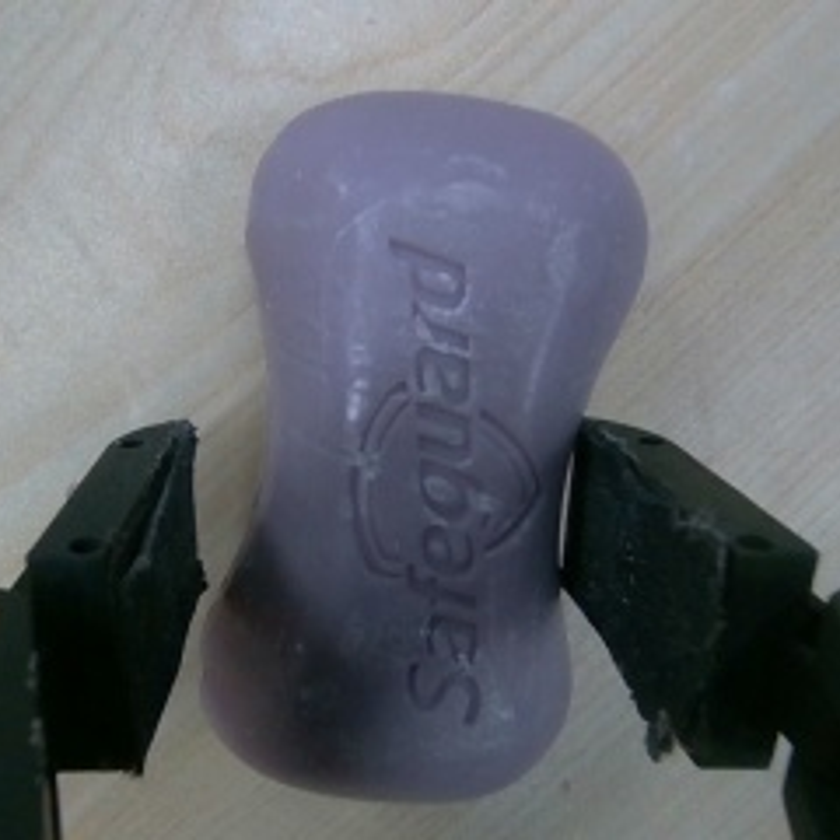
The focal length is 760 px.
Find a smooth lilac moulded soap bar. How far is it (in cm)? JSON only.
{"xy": [449, 218], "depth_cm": 7.3}
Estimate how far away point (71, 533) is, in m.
0.071
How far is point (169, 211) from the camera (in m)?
0.116
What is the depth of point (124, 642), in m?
0.069
